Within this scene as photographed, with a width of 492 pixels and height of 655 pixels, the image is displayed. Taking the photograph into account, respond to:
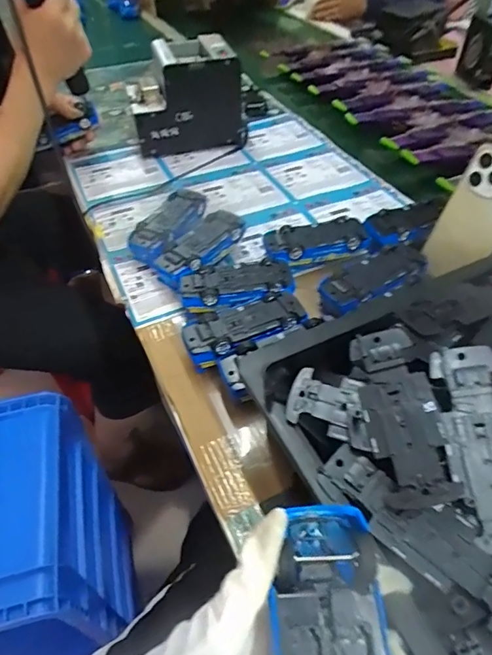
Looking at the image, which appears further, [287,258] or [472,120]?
[472,120]

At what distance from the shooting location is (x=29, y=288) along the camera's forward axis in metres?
0.802

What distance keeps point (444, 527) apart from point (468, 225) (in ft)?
1.147

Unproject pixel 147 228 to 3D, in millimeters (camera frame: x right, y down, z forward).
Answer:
(-129, -130, 575)

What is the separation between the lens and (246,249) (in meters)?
0.601

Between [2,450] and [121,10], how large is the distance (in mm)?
1576

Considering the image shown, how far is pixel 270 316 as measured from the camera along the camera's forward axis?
0.459 metres

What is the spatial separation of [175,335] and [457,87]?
3.132 feet

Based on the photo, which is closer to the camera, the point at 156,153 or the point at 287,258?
the point at 287,258

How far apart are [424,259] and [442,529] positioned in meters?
0.330

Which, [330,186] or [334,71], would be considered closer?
[330,186]

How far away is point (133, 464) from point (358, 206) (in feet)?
2.637

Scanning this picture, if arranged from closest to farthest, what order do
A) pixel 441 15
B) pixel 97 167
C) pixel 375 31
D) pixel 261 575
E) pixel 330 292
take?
pixel 261 575, pixel 330 292, pixel 97 167, pixel 441 15, pixel 375 31

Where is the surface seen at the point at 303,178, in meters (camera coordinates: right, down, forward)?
(0.097, -0.249, 0.733)

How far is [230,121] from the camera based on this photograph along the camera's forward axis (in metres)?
0.788

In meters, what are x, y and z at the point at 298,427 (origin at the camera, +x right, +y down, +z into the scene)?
(0.038, 0.072, 0.318)

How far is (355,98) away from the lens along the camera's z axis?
90.6cm

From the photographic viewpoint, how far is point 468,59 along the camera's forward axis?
1.007 metres

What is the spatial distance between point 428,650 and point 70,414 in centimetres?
55.7

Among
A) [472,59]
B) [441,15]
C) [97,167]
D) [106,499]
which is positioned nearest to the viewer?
[97,167]

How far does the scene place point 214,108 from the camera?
768 mm

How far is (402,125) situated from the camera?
0.843 metres

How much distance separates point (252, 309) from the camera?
0.466 m
